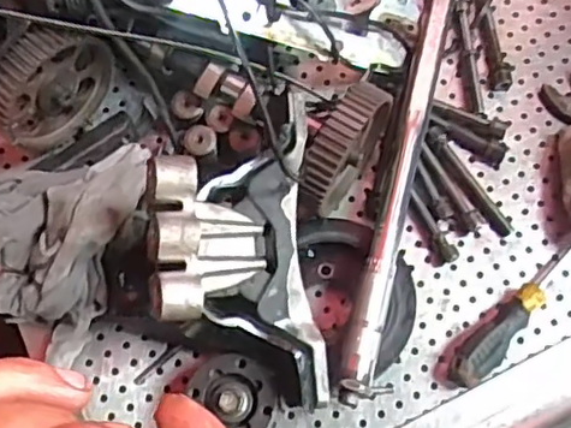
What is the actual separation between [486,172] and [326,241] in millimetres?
166

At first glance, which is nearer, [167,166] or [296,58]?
[167,166]

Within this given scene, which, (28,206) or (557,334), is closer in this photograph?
(28,206)

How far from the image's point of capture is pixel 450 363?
0.59 m

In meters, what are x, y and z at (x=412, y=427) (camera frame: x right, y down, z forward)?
(0.103, 0.172, 0.577)

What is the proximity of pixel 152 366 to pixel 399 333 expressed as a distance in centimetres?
20.9

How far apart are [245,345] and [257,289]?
0.06m

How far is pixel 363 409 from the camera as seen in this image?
58.7 cm

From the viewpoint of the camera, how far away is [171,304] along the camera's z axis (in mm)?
437

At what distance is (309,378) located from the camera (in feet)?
1.70

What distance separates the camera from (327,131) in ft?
1.78

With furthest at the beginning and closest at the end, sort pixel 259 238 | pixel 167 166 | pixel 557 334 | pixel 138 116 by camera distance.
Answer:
pixel 138 116
pixel 557 334
pixel 259 238
pixel 167 166

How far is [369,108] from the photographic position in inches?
21.65

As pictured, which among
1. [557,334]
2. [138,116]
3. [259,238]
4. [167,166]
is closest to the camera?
[167,166]

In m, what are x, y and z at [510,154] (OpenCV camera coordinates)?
(0.206, -0.055, 0.655)

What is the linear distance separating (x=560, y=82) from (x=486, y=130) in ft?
0.31

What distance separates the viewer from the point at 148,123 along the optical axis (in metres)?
0.66

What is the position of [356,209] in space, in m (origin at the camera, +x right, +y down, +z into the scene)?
(0.064, -0.004, 0.644)

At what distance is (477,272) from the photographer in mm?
622

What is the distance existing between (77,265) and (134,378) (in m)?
0.12

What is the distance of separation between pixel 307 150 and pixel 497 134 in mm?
200

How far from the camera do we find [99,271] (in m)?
0.55

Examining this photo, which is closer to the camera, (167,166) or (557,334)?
(167,166)
